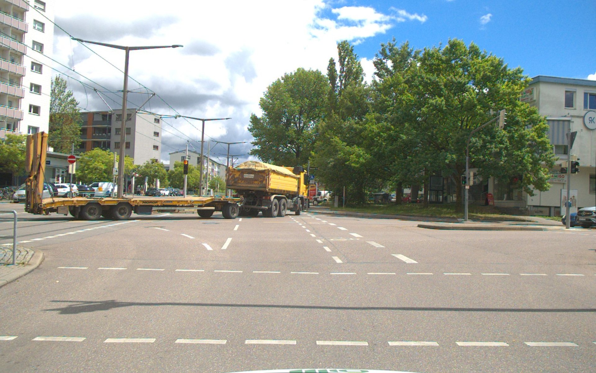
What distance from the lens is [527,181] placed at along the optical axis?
121ft

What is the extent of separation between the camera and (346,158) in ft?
142

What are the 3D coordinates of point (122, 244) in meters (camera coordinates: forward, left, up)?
(12.83, 4.62, -1.49)

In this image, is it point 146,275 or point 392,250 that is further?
point 392,250

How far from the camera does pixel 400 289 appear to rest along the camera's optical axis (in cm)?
762

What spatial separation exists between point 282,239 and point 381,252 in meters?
3.62

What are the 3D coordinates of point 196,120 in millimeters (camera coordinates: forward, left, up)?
(60538, 12855, 7238)

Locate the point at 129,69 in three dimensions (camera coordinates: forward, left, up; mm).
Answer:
(30733, 10614, 6664)

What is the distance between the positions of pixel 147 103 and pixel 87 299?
25867mm

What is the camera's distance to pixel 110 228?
58.5ft

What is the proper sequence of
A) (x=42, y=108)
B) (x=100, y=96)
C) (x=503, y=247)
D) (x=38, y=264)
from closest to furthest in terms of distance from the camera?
(x=38, y=264) → (x=503, y=247) → (x=100, y=96) → (x=42, y=108)

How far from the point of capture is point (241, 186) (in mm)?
28340

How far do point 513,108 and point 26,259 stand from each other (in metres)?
32.7

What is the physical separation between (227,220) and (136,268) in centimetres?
1584

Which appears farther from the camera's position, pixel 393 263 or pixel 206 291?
pixel 393 263

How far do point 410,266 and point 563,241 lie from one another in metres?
7.94

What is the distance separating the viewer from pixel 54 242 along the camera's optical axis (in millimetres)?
13089

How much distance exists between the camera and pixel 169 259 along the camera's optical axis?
34.5ft

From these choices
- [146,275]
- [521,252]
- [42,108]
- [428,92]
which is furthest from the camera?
[42,108]

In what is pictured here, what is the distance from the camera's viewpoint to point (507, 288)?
304 inches

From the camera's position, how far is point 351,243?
14372 mm

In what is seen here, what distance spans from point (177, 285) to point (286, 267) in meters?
2.59
